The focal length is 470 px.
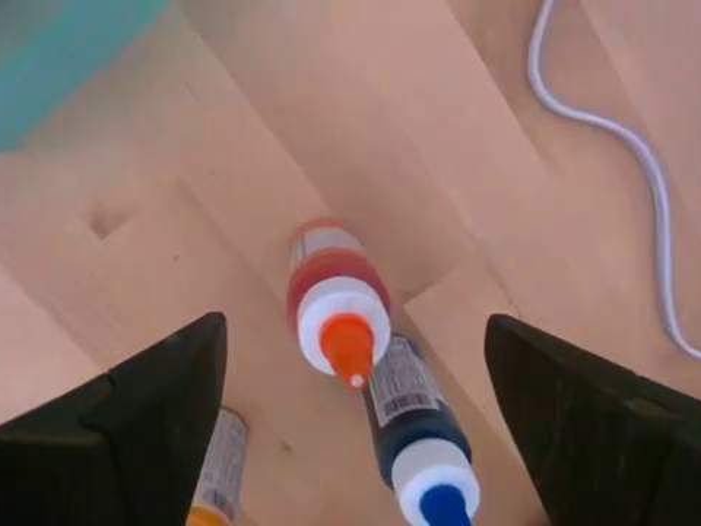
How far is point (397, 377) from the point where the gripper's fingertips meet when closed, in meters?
0.099

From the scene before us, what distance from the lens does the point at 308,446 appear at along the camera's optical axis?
25.8cm

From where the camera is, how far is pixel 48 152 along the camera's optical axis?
0.663 ft

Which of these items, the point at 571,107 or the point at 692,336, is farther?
the point at 692,336

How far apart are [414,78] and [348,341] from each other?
0.458 feet

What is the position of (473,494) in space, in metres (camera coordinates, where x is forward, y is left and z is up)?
(0.158, -0.040, -0.076)

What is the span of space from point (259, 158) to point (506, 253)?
130 millimetres

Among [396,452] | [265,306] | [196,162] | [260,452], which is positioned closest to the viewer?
[396,452]

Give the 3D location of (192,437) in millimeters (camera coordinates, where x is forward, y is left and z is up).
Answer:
(80, 28, -30)

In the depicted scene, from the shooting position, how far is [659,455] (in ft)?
0.211

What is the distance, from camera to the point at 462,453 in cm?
16.7

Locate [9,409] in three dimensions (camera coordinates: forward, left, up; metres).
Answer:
(0.231, 0.176, -0.076)

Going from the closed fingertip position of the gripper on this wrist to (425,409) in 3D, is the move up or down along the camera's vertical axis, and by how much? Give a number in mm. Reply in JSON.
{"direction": "down", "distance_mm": 36}

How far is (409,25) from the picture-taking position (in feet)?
0.693

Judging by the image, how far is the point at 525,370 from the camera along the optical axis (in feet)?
0.311

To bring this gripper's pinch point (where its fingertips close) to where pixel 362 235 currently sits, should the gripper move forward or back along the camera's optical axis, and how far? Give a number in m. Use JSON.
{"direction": "forward", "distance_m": 0.121}

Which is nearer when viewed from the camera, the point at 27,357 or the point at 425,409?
the point at 425,409

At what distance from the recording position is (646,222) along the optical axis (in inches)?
9.74

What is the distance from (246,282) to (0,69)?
140mm

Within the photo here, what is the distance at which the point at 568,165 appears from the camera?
0.235 metres

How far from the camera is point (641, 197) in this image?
0.799 feet

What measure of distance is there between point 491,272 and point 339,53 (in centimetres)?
12.8

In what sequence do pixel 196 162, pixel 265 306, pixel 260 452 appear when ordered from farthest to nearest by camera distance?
pixel 260 452
pixel 265 306
pixel 196 162

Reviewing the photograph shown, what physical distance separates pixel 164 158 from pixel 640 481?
204mm

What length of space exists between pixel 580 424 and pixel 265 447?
0.681 ft

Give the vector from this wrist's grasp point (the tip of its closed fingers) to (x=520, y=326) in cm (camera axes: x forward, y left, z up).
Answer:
(-1.1, -3.2, 0.6)
